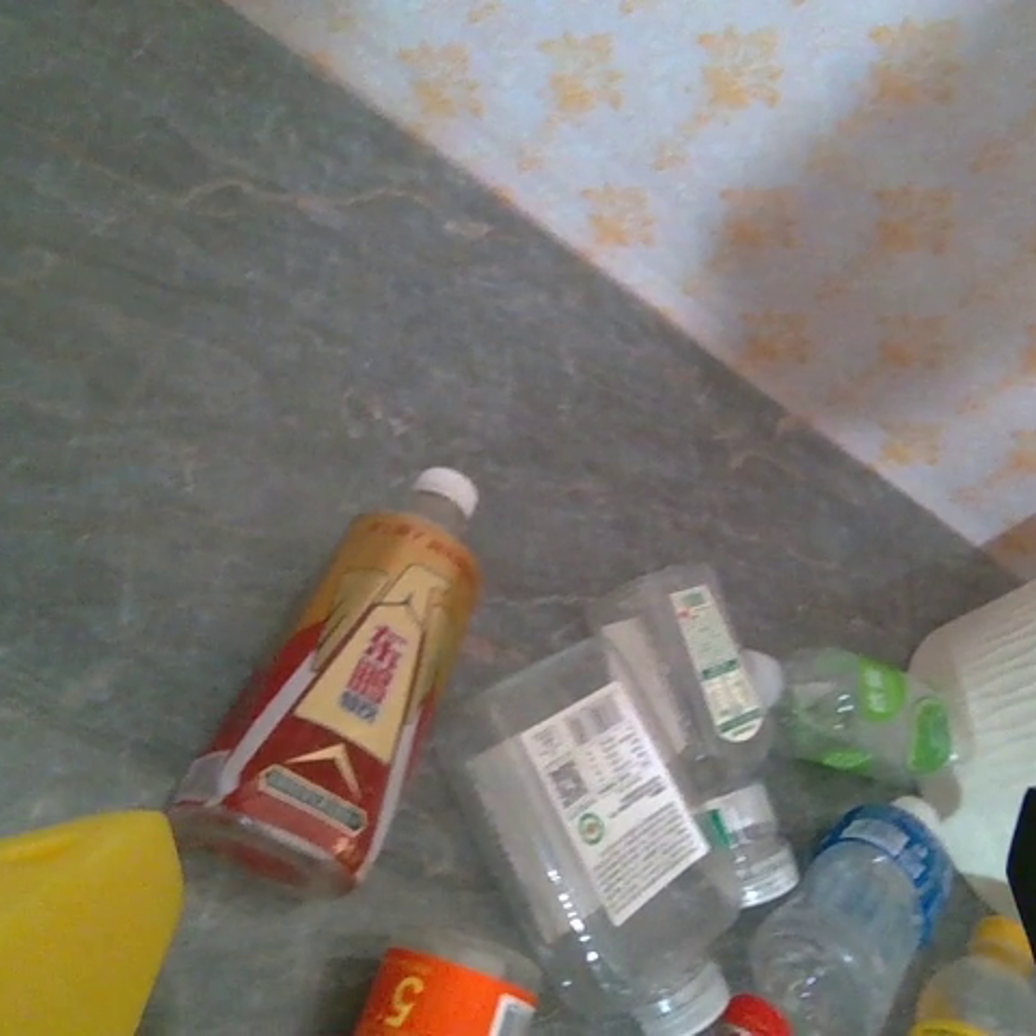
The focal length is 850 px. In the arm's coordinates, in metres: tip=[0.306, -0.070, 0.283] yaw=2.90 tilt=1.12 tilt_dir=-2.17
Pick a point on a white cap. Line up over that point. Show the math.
White cap: pixel (450, 484)
Where the gripper would land: (141, 973)
Error right in the image ≈ 0.074 m
Error up in the image ≈ 0.200 m
Image right, in the arm's axes = (cos(yaw), sin(yaw)) = (cos(2.90), sin(2.90)) = (-0.971, 0.239)
Image up, in the arm's axes = (-sin(yaw), cos(yaw)) = (-0.239, -0.971)
Move = error right × image right + error up × image up = 0.074 × (-0.971, 0.239) + 0.200 × (-0.239, -0.971) = (-0.120, -0.177) m
New position = tip + move = (0.306, -0.070) + (-0.120, -0.177) = (0.186, -0.247) m
Length of the move = √((-0.120)² + (-0.177)²) = 0.214 m
Lined up before the move (within 0.02 m)? 0.214 ≥ 0.02, so no
